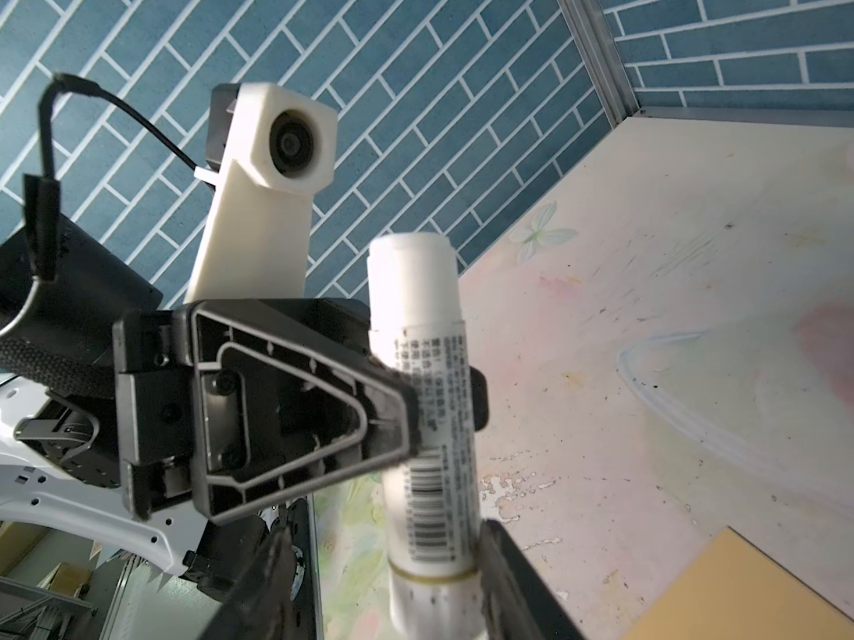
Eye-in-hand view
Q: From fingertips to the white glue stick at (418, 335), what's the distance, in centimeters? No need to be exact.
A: Approx. 5 centimeters.
